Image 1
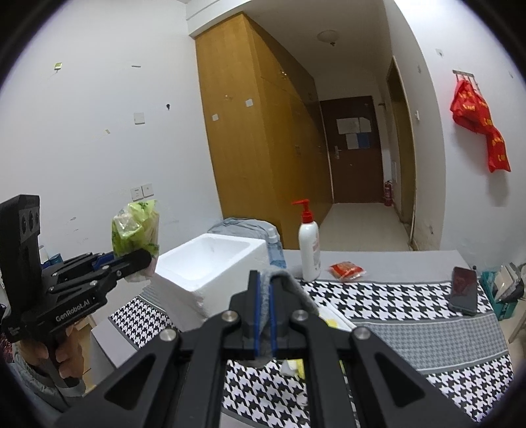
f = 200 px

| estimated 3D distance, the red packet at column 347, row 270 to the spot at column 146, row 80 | 173.0cm |
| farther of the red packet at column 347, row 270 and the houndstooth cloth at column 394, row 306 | The red packet |
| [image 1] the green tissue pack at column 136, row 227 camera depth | 15.6cm |
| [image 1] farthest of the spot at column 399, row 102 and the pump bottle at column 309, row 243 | The spot at column 399, row 102 |
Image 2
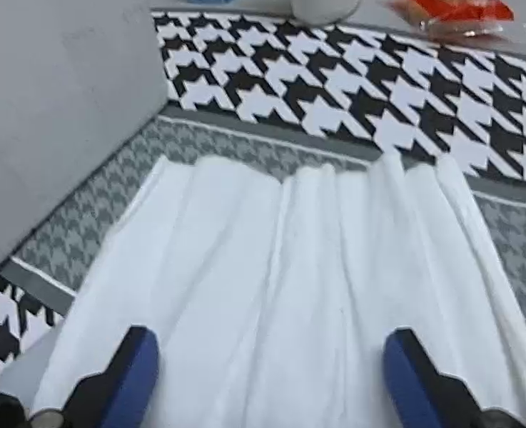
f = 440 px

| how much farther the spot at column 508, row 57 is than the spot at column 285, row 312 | 9.7cm |
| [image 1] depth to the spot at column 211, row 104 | 154.7cm |
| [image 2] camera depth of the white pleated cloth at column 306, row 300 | 13.8cm |
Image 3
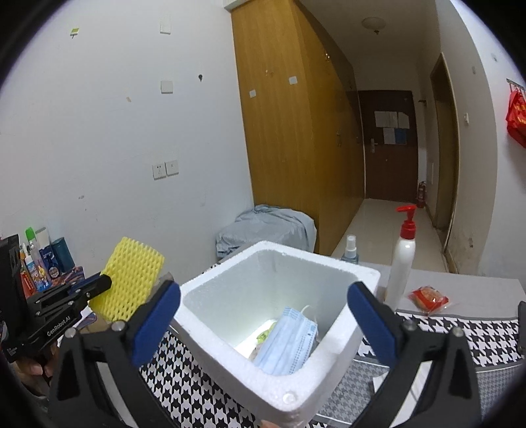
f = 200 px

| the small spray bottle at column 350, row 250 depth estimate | 35.3cm |
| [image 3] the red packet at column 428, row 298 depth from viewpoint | 27.5cm |
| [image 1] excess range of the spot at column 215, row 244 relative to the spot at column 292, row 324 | 36.4cm |
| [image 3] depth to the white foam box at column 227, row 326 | 25.6cm |
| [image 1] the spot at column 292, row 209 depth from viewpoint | 191.2cm |
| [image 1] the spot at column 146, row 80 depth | 104.3cm |
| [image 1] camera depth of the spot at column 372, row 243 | 209.9cm |
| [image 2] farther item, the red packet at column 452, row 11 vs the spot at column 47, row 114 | The red packet at column 452, row 11 |
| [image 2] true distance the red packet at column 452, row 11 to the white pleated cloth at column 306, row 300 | 21.1cm |
